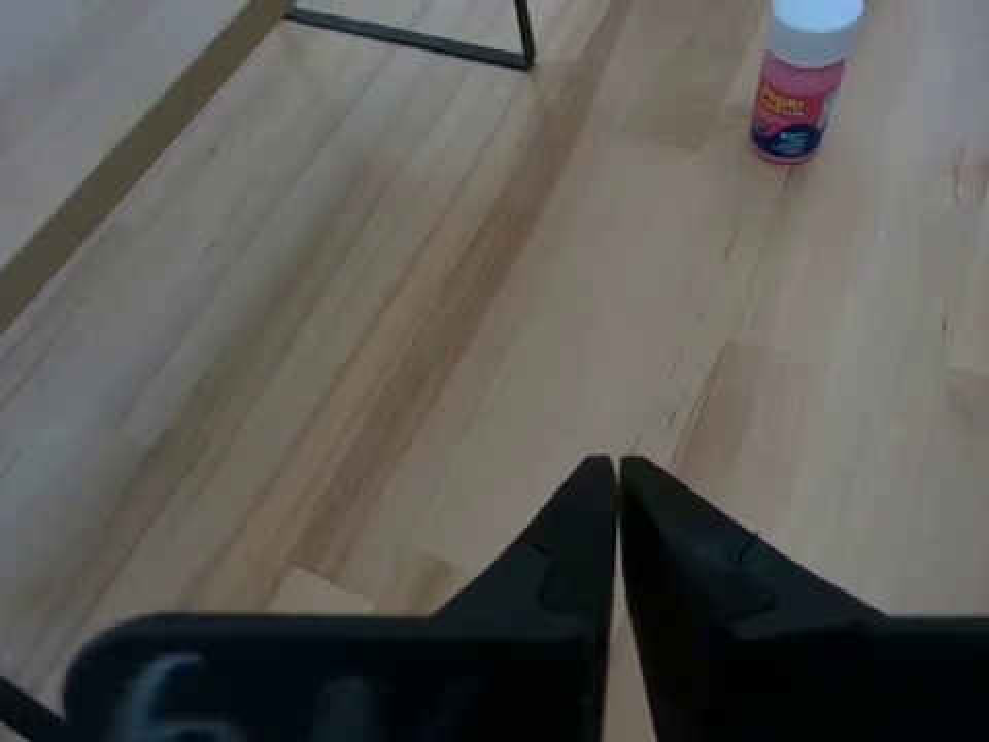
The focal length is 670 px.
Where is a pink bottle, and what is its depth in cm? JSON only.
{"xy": [796, 132], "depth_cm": 32.8}
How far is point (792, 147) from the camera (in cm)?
33.5
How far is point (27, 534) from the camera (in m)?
0.296
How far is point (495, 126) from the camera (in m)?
0.381
